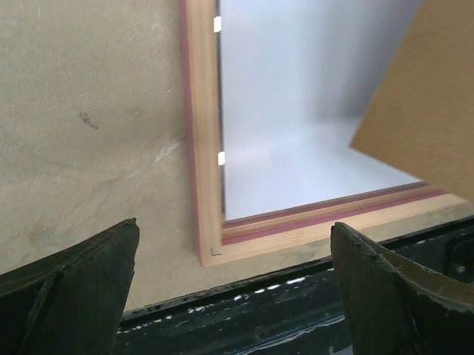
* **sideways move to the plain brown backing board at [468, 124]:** Right 128mm.
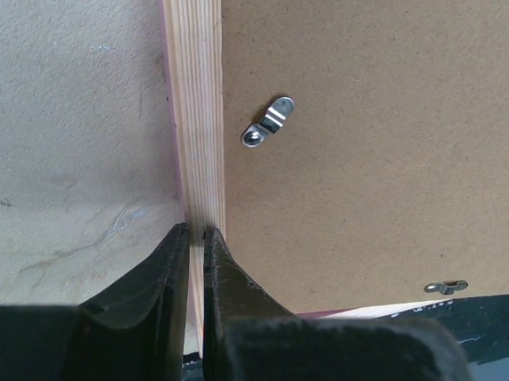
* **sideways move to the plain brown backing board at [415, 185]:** Right 93mm.
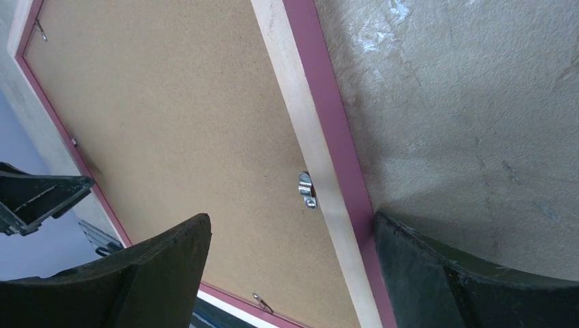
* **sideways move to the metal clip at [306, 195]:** Right 10mm.
